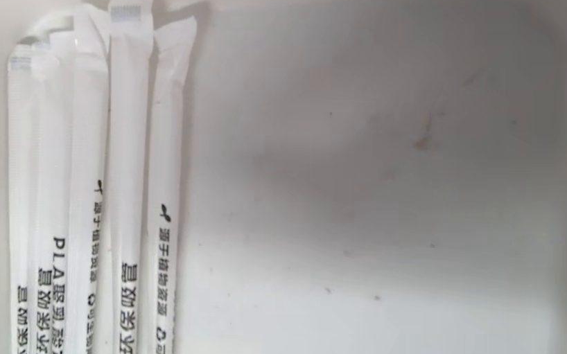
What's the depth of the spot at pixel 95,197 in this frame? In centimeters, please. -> 15.6 centimeters.
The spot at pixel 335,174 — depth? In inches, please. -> 6.0 inches.
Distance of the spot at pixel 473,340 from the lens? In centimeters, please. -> 15.7 centimeters.
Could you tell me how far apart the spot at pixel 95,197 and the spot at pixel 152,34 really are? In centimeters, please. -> 5.7 centimeters.
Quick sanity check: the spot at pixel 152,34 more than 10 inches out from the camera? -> No.
